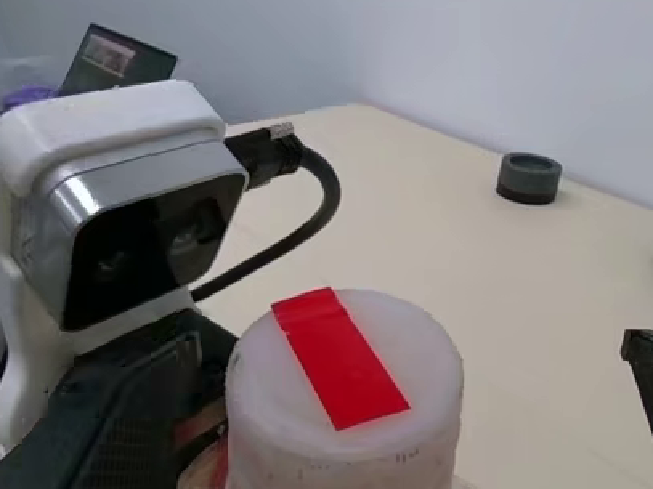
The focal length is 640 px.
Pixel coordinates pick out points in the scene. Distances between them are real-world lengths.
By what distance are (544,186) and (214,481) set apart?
1.914ft

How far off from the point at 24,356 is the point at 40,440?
9.3 cm

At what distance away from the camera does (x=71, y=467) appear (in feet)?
0.206

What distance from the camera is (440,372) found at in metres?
0.099

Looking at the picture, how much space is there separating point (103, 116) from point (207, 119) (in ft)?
0.071

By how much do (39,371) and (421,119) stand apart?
0.765 m

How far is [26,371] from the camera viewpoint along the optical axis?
0.495 ft

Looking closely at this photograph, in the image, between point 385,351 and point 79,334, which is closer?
point 385,351

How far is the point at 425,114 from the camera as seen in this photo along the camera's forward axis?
2.811 ft

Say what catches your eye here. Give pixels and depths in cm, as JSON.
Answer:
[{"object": "white cap", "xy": [342, 398], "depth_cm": 9.5}]

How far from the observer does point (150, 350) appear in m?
0.088

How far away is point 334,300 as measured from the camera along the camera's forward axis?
115mm

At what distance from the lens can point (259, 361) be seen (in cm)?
10.4

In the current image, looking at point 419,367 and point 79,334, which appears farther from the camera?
point 79,334

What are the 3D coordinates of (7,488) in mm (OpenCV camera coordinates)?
(-31, 24, 61)

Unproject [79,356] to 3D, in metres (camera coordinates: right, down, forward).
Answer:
(-0.061, 0.028, 0.156)

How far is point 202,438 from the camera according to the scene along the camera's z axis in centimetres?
13.8
